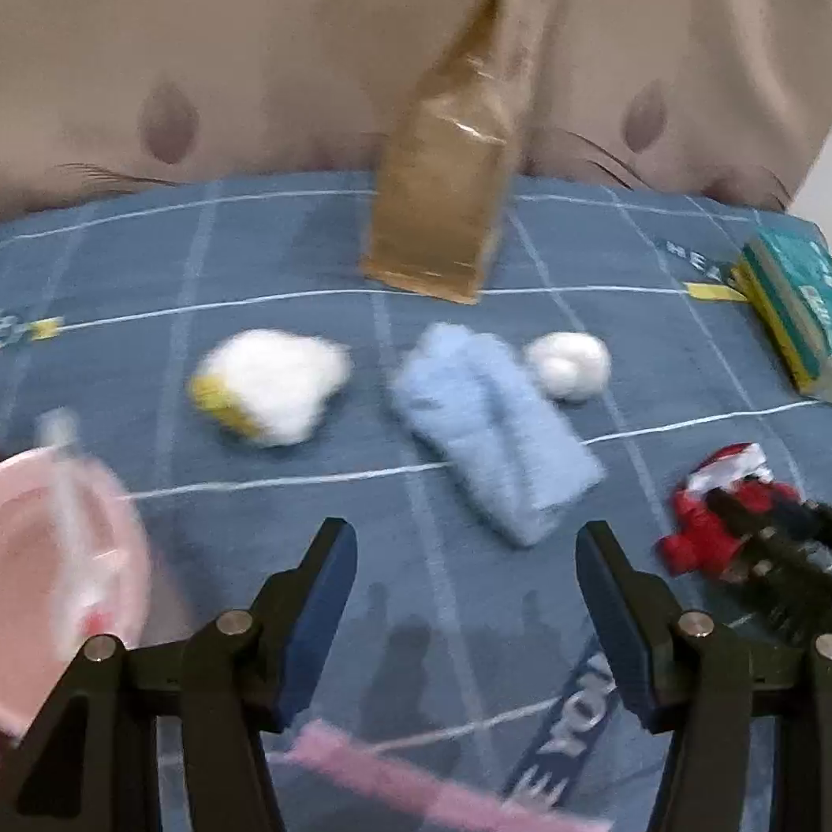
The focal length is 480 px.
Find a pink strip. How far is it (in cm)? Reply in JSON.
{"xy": [442, 792], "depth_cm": 14.4}
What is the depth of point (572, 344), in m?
0.25
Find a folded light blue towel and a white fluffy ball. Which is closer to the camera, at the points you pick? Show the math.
Folded light blue towel: pixel (498, 430), depth ≈ 22.1 cm
White fluffy ball: pixel (568, 367), depth ≈ 25.1 cm
Comparison: 22.1 < 25.1
Answer: folded light blue towel
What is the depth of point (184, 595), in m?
0.17
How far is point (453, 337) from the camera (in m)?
0.24
